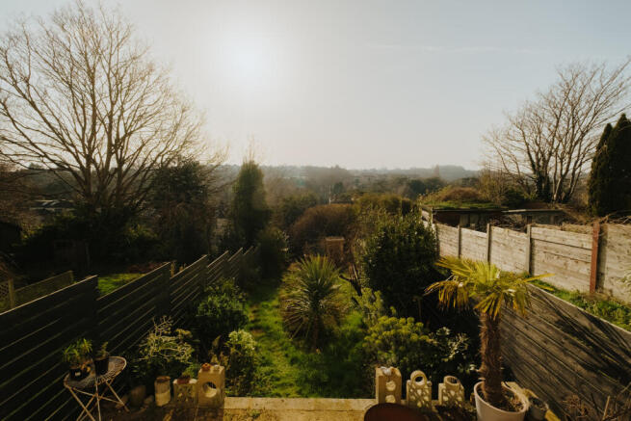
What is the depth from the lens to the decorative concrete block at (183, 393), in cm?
358.1
